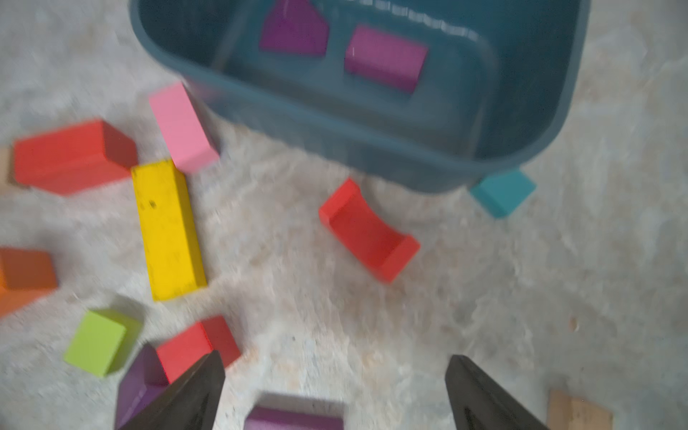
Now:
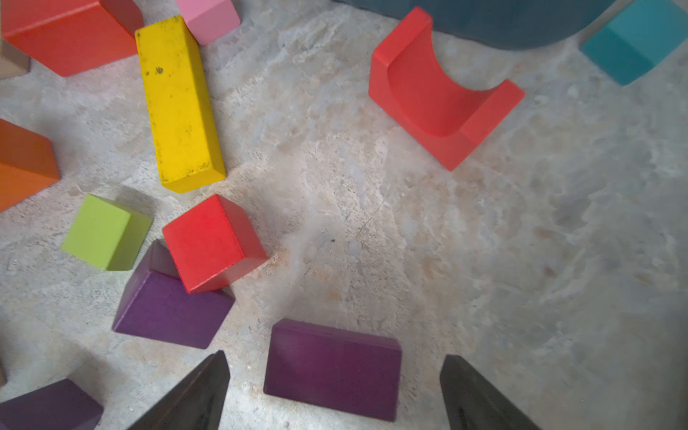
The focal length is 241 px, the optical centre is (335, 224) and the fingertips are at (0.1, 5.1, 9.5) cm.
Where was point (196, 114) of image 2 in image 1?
[183, 242]
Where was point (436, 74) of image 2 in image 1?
[368, 217]
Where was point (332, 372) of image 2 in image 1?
out of view
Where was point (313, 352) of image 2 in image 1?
out of view
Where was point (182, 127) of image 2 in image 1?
[171, 253]
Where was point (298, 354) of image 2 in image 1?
out of view
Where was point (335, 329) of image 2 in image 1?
[295, 414]
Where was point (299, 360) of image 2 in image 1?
out of view
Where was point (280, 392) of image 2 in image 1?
out of view
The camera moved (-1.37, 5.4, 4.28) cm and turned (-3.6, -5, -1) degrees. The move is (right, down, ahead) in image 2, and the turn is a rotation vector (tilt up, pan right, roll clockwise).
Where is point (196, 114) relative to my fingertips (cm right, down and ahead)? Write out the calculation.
Match in image 1: (183, 242)
Lens distortion: small, but non-square pixels can throw off triangulation
Depth ≈ 12.8 cm
Right of the camera ≈ -7.4 cm
Down from the camera ≈ -5.5 cm
Offset = (right, down, depth) − fingertips = (-7.4, -5.5, 12.8) − (0.1, 5.1, 9.5) = (-7.5, -10.6, 3.3) cm
Would closing now pinch that exact spot? no
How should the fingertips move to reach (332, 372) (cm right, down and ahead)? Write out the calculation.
Match in image 1: out of view, so can't triangulate
Depth ≈ 10.1 cm
Right of the camera ≈ -0.1 cm
Down from the camera ≈ 5.8 cm
Offset = (right, down, depth) − fingertips = (-0.1, 5.8, 10.1) − (0.1, 5.1, 9.5) = (-0.2, 0.7, 0.6) cm
Would closing now pinch that exact spot? yes
